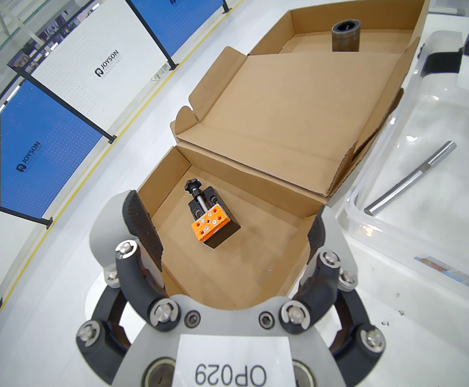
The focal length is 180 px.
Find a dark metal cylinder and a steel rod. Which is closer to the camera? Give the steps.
Dark metal cylinder: pixel (346, 37), depth ≈ 30.3 cm
Steel rod: pixel (409, 182), depth ≈ 20.7 cm
Compare the depths: 20.7 < 30.3
Closer to the camera: steel rod
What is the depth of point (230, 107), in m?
0.360
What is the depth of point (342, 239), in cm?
9.1
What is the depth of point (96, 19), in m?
1.653
